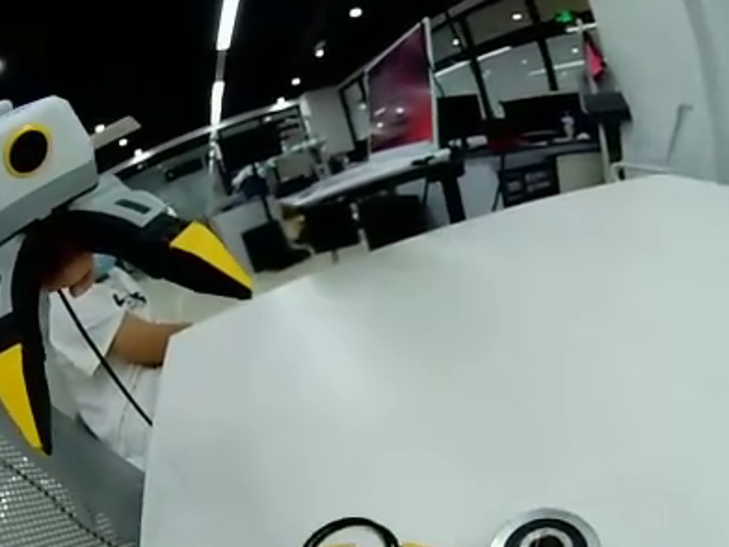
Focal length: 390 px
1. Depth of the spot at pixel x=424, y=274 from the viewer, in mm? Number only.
427
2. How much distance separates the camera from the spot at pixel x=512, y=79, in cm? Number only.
324.7
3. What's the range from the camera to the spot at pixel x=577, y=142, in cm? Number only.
190.9
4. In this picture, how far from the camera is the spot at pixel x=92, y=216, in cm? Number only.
17.5
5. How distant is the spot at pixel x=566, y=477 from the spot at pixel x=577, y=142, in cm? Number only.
225.3
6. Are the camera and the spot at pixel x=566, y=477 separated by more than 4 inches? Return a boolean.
True
